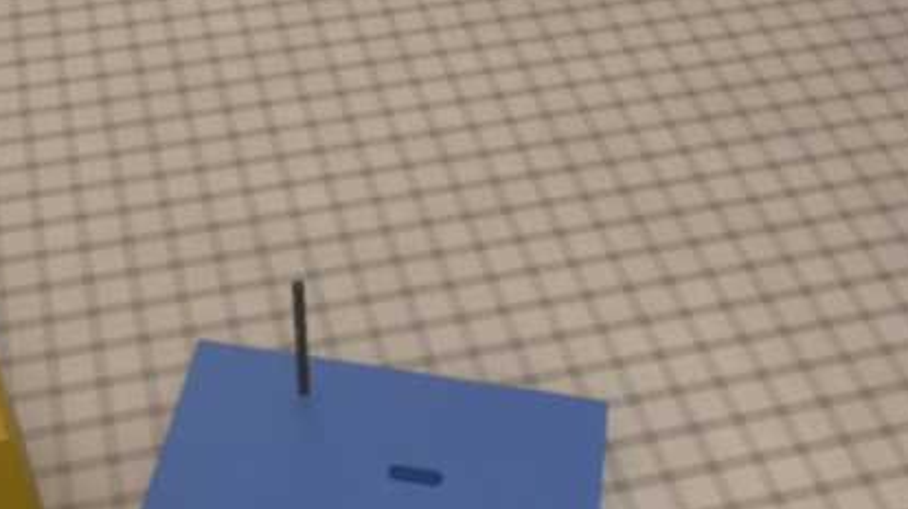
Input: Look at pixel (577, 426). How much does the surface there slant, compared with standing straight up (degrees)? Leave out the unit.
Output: 90
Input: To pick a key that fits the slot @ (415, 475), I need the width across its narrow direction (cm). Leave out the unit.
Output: 0.6
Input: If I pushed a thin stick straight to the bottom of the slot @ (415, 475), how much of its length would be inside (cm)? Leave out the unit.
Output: 0.7
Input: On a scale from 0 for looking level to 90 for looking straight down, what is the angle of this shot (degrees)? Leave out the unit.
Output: 48
